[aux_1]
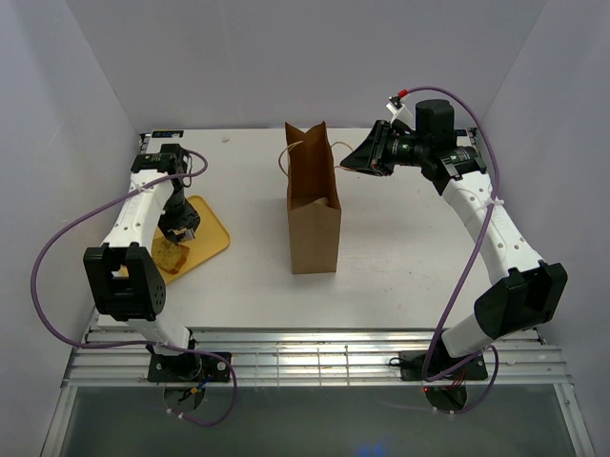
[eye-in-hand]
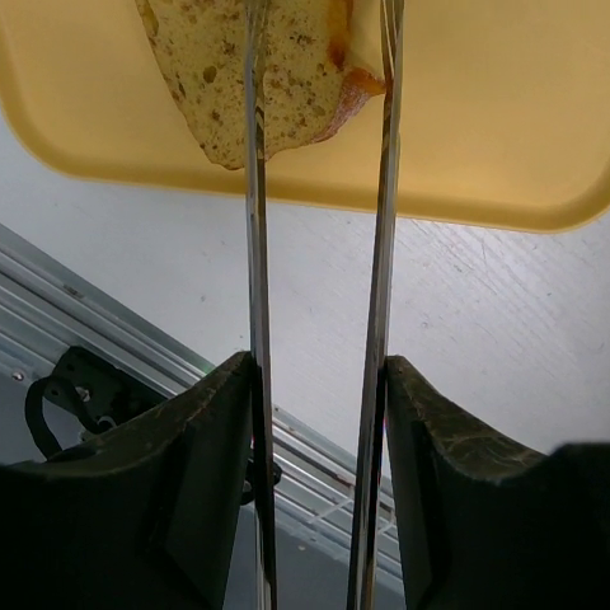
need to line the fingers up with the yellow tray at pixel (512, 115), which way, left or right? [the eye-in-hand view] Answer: My answer: right.
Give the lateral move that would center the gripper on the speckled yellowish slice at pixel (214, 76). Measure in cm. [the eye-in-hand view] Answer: My estimate is 4.9 cm to the left.
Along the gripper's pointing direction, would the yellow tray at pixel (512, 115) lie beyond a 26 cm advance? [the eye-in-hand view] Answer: nope
